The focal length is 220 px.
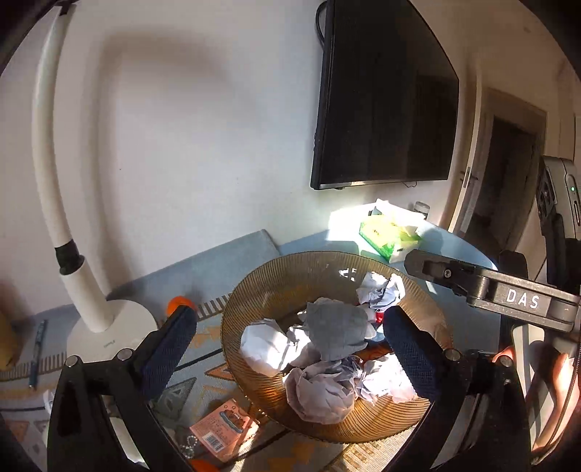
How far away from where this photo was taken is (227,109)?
28.6 cm

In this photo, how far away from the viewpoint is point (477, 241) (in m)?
2.31

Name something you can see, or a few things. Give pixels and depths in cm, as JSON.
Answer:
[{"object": "grey paper", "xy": [336, 334], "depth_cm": 19.8}, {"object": "woven basket", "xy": [254, 290], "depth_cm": 27.6}]

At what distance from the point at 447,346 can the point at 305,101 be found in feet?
1.48

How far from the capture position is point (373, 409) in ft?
0.57

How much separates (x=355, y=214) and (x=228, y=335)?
539 millimetres

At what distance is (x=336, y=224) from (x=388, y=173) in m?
0.21

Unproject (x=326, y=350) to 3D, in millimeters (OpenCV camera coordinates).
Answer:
(36, 101, 189)

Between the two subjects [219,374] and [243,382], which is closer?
[243,382]

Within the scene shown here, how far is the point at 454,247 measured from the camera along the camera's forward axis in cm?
45.0

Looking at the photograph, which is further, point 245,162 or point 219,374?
point 245,162

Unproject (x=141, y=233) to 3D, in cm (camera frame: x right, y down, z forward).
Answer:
(-22.2, -1.4, 28.7)

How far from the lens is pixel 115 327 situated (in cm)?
22.3

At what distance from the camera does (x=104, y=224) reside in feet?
0.79

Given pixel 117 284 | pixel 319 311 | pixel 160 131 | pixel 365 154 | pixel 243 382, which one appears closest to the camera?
pixel 243 382

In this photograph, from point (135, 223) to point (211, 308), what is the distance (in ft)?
0.57

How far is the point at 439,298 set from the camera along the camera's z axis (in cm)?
37.0

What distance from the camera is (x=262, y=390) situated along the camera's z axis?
0.581 ft
